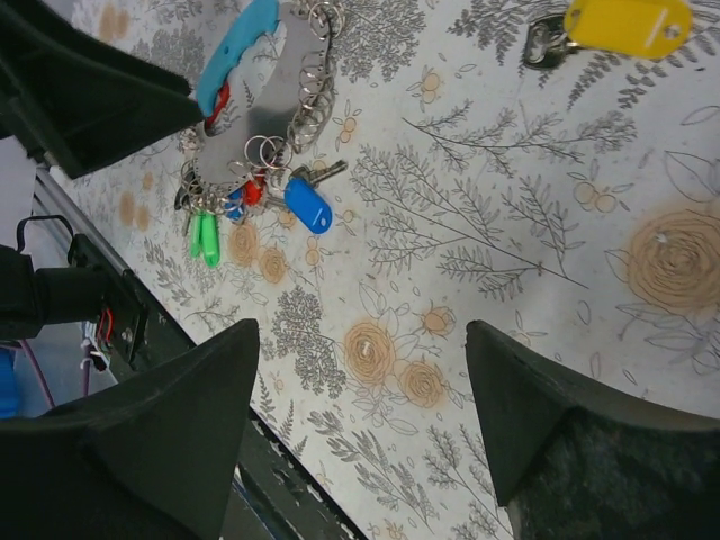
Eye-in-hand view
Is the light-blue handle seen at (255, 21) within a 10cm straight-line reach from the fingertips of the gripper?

no

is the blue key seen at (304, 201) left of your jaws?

yes

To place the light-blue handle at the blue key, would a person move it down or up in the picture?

down

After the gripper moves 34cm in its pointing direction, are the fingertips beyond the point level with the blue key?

yes

